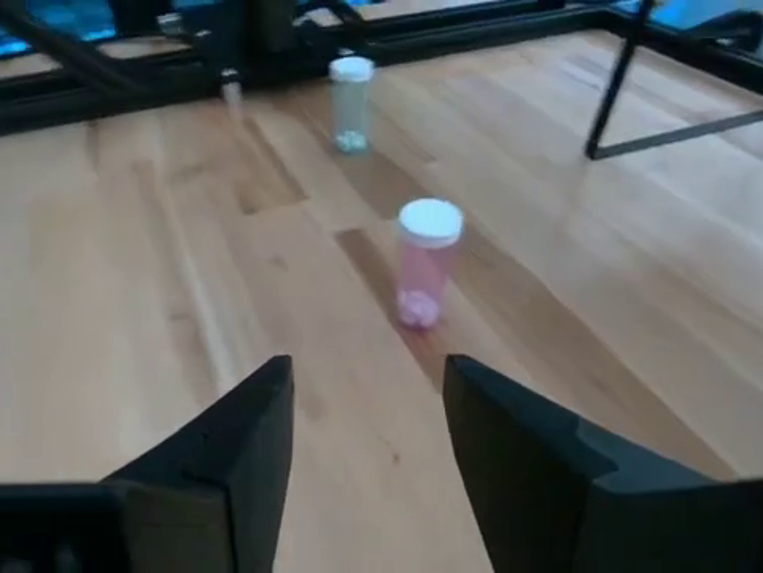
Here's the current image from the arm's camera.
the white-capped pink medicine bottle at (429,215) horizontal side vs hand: Right
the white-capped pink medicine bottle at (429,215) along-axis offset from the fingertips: 0.121 m
